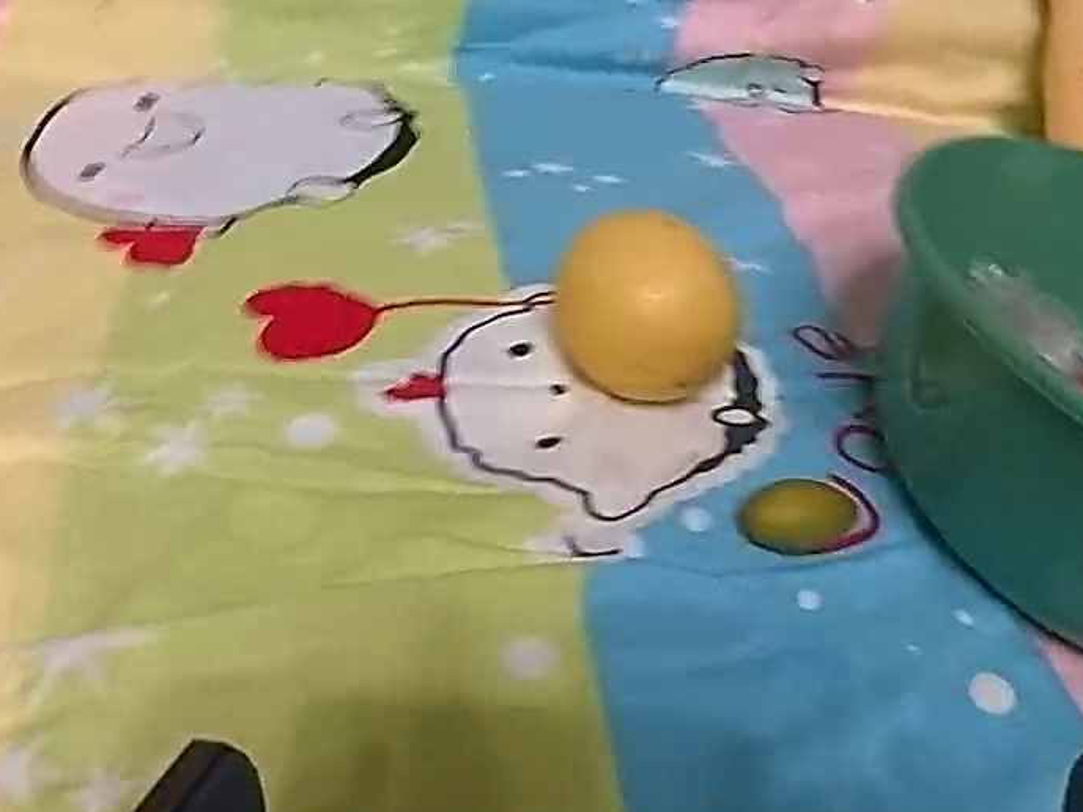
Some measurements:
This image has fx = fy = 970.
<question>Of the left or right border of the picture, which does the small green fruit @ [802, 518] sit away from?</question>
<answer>Left</answer>
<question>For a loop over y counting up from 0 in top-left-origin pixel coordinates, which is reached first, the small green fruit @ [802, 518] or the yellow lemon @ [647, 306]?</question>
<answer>The yellow lemon</answer>
